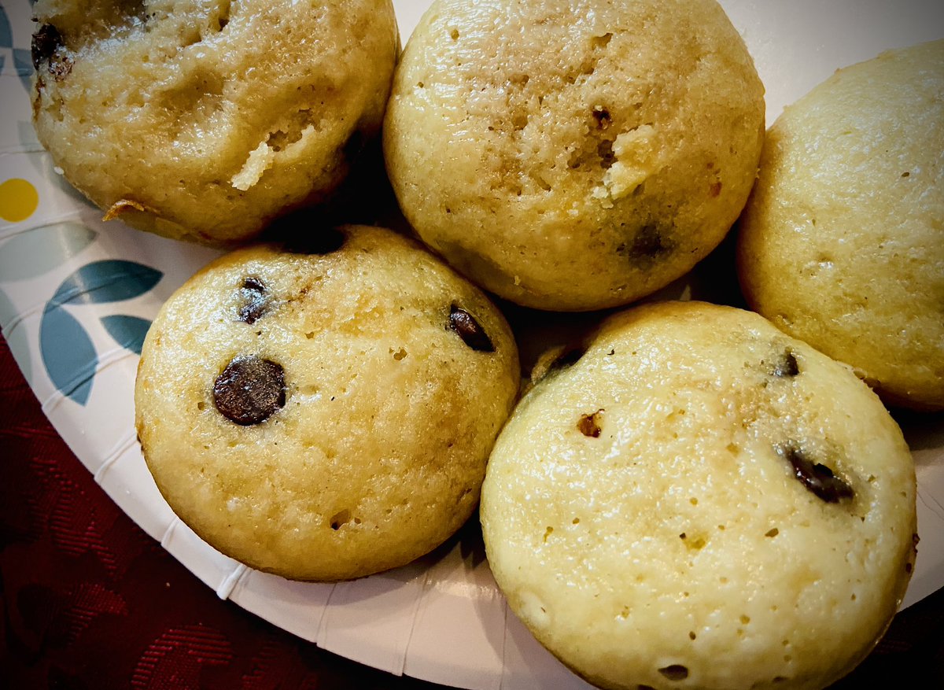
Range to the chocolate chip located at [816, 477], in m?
0.10
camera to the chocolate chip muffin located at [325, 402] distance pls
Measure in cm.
11
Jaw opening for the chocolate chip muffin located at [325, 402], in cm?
5
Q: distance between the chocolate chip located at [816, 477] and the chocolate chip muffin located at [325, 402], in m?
0.06
